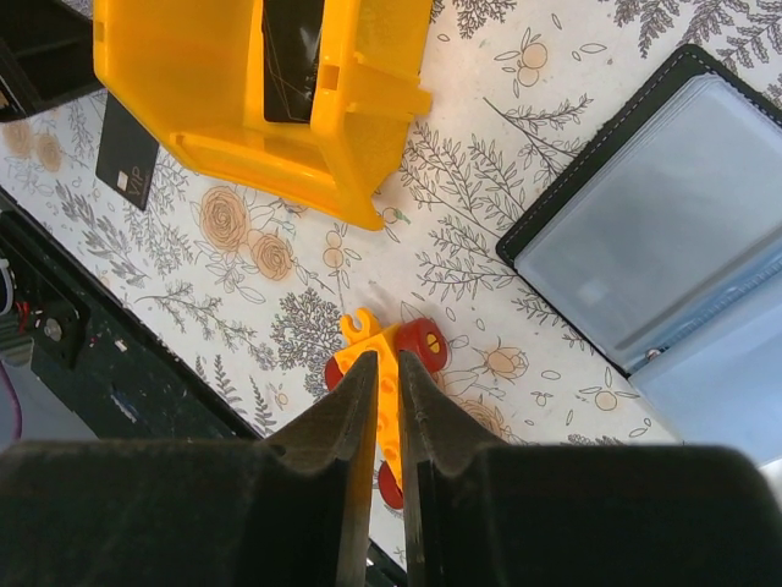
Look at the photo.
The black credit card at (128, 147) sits 26.4 cm from the gripper's fingertips.
